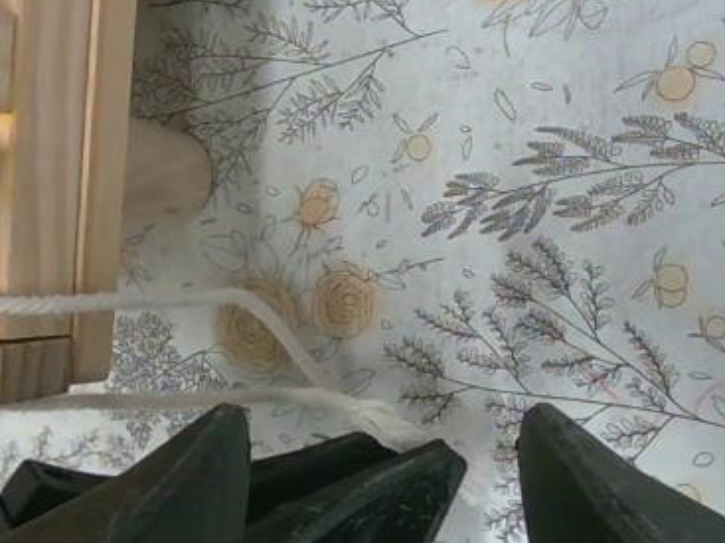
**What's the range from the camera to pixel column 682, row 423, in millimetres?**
About 263 mm

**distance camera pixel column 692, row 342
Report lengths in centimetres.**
About 26 cm

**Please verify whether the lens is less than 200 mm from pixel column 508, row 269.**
No

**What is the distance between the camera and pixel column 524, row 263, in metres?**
About 0.29 m

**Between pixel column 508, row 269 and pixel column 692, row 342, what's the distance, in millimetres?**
About 65 mm

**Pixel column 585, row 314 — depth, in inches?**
About 11 in

